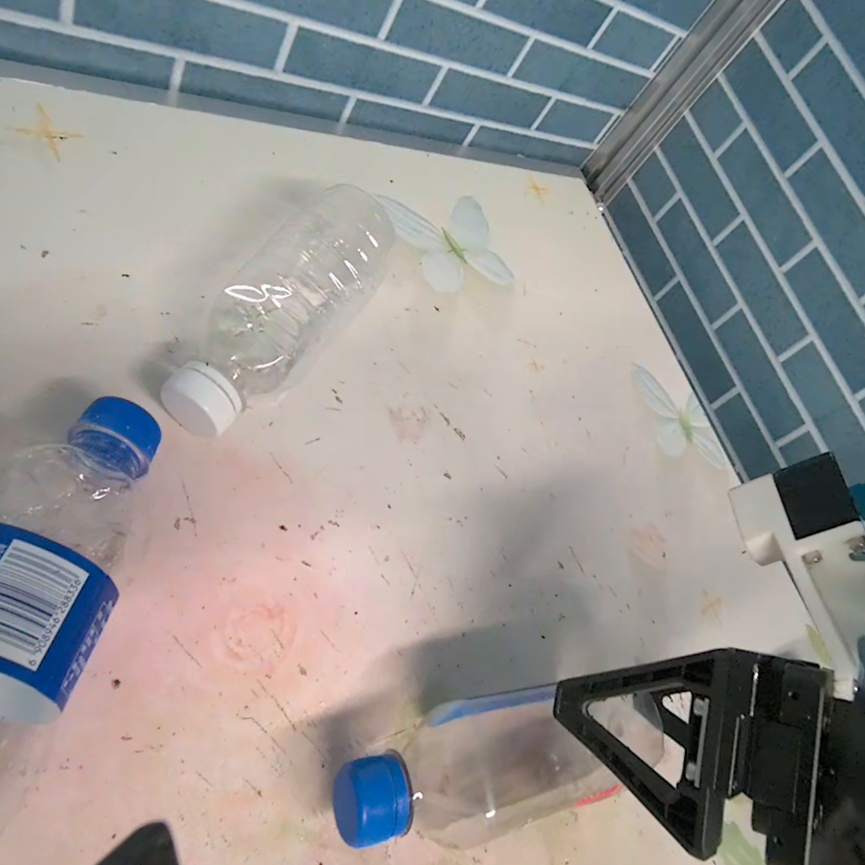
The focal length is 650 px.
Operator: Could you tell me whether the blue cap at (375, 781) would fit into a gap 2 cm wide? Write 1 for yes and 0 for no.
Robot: 0
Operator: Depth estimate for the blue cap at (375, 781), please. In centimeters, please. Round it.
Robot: 27 cm.
